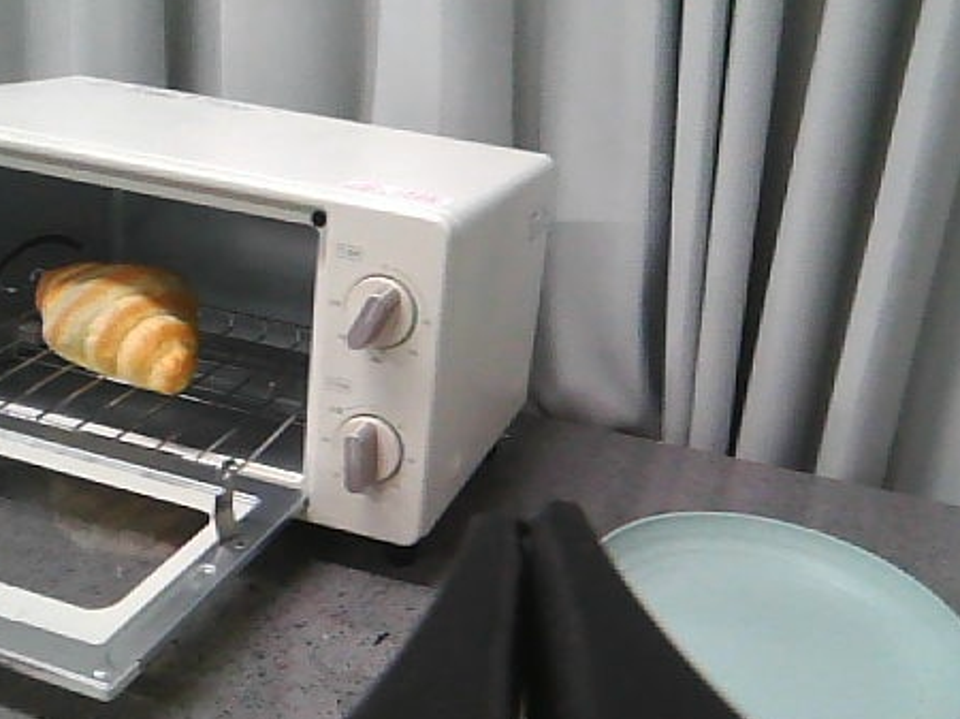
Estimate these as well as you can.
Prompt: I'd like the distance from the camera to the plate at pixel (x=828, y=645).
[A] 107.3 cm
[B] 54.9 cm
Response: B

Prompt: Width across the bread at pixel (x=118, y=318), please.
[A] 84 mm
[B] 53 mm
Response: A

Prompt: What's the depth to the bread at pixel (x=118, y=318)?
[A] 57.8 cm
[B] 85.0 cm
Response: A

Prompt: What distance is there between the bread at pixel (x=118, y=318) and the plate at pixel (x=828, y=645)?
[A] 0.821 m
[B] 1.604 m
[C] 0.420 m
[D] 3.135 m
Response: C

